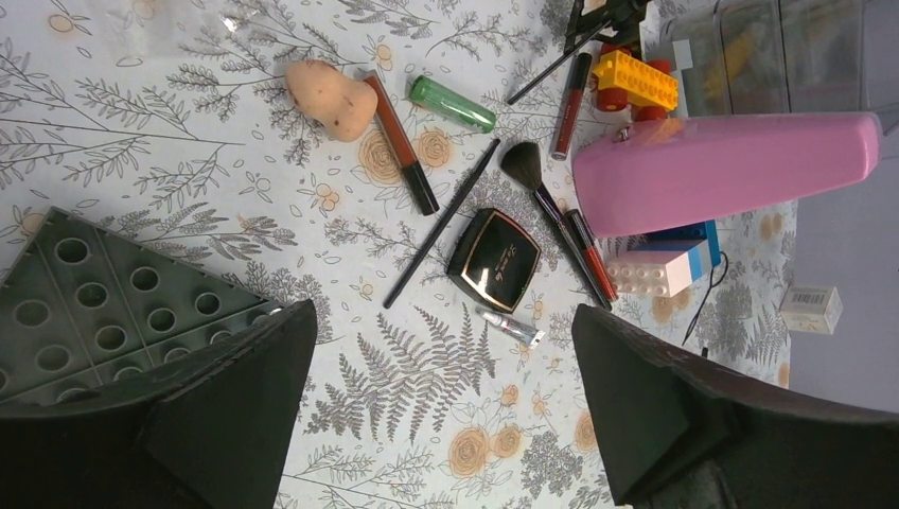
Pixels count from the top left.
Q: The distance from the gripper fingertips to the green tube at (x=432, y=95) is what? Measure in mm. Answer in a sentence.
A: The separation between the fingertips and the green tube at (x=432, y=95) measures 215 mm.
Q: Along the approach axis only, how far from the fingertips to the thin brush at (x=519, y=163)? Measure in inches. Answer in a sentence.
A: The forward offset of the thin brush at (x=519, y=163) from the gripper's fingertips along the approach axis is 8.5 in.
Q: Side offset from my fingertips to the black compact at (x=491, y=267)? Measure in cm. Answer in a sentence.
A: Compared with the fingertips, the black compact at (x=491, y=267) sits off to the side by 3.2 cm right.
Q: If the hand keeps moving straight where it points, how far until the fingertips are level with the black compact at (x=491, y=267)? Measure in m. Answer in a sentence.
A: The black compact at (x=491, y=267) lies ahead of the gripper tips, along the gripper axis, by 0.137 m.
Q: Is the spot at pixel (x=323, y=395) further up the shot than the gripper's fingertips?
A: No.
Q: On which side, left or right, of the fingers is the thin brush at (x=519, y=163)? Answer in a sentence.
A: Relative to the gripper, the thin brush at (x=519, y=163) is on the right.
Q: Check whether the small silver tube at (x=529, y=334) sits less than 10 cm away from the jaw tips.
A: No.
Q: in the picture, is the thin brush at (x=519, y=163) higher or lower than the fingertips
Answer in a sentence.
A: The thin brush at (x=519, y=163) is higher in the picture.
